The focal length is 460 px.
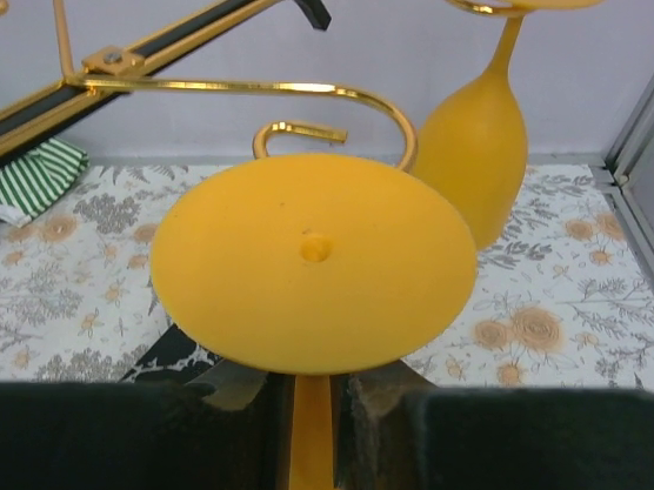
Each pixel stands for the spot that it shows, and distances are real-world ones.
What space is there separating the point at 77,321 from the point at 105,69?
0.328m

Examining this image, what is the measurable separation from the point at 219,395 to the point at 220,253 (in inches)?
1.44

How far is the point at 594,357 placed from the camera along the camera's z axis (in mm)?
396

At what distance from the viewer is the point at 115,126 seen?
0.574 m

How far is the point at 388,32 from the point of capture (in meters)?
0.478

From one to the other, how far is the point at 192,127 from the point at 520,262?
0.414 m

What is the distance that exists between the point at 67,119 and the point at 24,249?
403 millimetres

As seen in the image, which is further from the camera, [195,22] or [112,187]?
[112,187]

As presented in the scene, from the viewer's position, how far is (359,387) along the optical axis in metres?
0.077

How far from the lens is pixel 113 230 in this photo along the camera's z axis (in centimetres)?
50.5

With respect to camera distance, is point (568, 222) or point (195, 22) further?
point (568, 222)

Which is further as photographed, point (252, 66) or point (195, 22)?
point (252, 66)

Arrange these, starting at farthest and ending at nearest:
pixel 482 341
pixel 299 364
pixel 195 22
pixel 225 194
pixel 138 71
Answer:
1. pixel 482 341
2. pixel 195 22
3. pixel 138 71
4. pixel 225 194
5. pixel 299 364

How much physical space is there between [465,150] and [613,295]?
0.267 meters

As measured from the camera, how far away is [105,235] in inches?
19.70

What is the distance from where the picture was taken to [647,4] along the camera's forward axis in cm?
45.3

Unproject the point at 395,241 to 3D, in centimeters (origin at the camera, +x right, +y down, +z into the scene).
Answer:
(1.5, -0.1, 10.4)

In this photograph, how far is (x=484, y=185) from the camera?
0.290m

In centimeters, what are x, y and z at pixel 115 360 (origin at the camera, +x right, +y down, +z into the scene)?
(-18.8, 10.3, 40.3)

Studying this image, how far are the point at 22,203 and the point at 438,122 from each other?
1.567 ft

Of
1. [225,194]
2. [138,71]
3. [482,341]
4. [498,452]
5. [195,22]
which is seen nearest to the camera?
[498,452]

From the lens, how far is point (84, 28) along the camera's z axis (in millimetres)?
476

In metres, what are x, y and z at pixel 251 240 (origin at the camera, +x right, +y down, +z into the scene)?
(-0.017, -0.001, 0.103)
